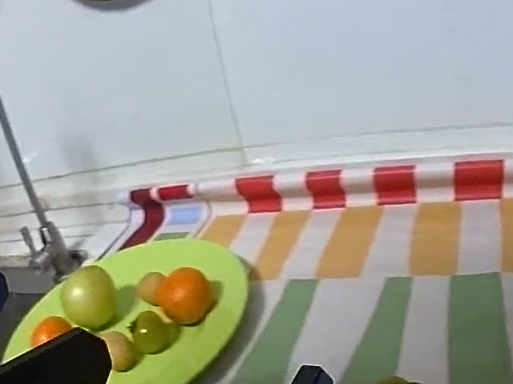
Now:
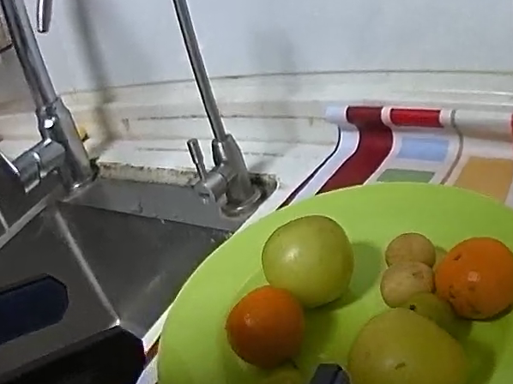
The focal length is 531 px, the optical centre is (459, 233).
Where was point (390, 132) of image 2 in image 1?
[162, 206]
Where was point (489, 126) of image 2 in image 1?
[223, 191]
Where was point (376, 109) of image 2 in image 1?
[148, 189]
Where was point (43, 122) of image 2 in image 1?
out of view
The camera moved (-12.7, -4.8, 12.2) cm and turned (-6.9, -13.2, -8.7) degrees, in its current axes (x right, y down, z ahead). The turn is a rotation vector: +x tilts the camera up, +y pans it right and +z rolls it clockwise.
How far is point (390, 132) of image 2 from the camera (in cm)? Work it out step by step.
In image 1: (162, 206)
Lens distortion: too large to triangulate
Depth ≈ 42.7 cm
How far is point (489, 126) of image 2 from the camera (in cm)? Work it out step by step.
In image 1: (223, 191)
Lens distortion: too large to triangulate
Depth ≈ 38.5 cm
